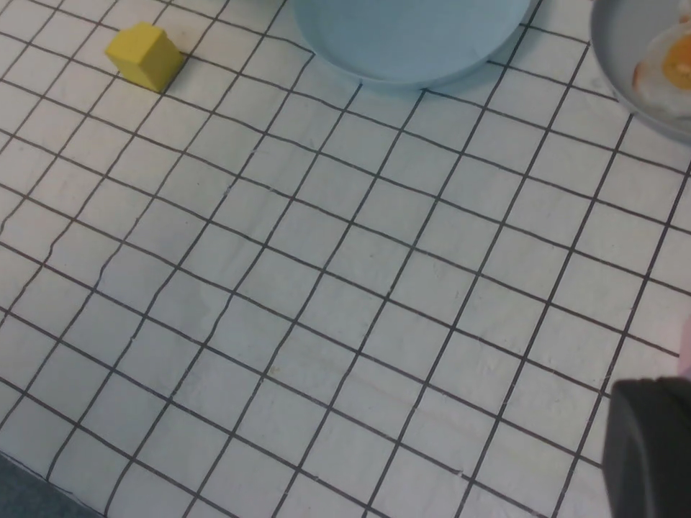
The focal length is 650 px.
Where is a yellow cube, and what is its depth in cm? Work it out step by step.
Pixel: (141, 51)
Edge pixels: (126, 78), (164, 31)
Apparent size = sqrt((164 - 126)**2 + (78 - 31)**2) = 60 px
True size ~ 5.0 cm
Depth = focal length * true size / apparent size = 650 * 5.0 / 60 = 54.2 cm
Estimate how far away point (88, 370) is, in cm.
44.0
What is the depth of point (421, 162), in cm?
46.9
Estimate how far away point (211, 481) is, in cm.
40.1
